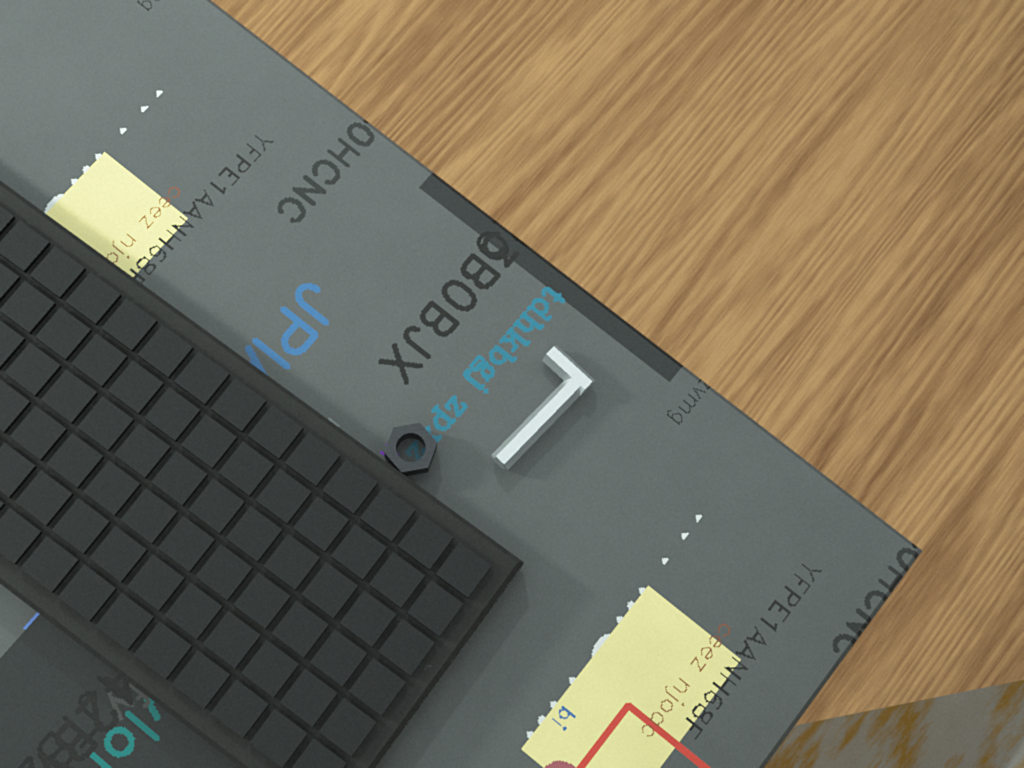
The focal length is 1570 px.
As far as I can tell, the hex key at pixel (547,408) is 65 centimeters from the camera.
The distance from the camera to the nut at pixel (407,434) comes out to 65 centimeters.
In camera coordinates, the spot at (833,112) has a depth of 174 centimeters.
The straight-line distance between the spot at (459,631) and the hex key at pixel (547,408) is 10 centimeters.
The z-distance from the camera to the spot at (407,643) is 62 centimeters.
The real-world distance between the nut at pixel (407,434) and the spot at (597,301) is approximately 10 centimeters.
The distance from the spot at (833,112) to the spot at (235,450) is 125 centimeters.
